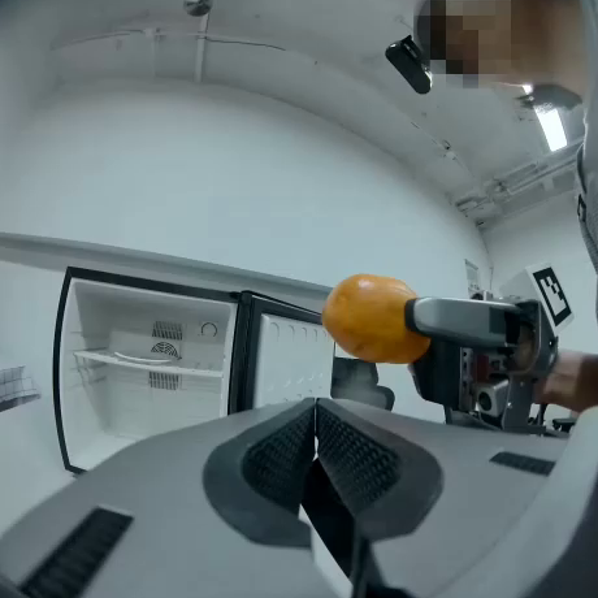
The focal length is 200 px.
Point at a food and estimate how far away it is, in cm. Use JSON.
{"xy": [365, 308], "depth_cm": 14.0}
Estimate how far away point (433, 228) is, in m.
1.732
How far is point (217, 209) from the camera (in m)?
0.951
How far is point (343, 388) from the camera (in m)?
0.930
